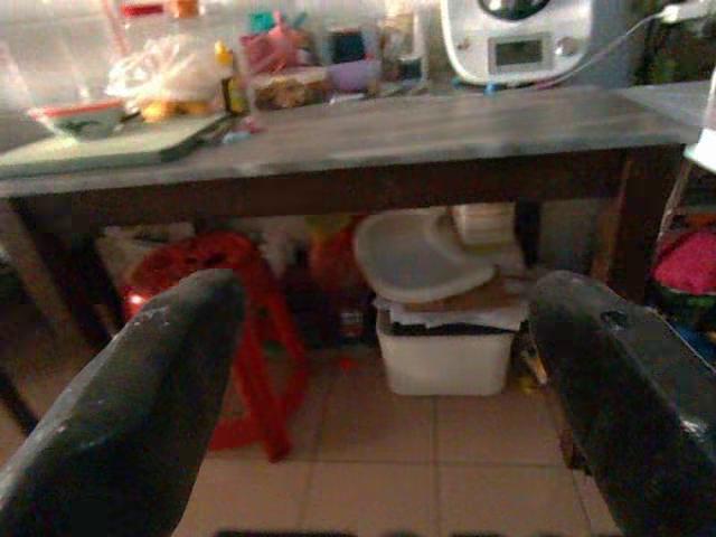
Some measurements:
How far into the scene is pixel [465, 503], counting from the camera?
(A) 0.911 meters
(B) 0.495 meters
(A)
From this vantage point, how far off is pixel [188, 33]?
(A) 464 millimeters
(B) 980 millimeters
(B)
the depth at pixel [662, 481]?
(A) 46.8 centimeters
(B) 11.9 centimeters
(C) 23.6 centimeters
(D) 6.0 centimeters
(D)
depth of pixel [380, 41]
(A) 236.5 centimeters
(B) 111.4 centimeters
(B)
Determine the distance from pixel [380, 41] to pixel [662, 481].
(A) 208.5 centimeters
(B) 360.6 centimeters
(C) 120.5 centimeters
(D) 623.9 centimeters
(C)
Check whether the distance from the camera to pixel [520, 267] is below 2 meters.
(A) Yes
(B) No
(A)
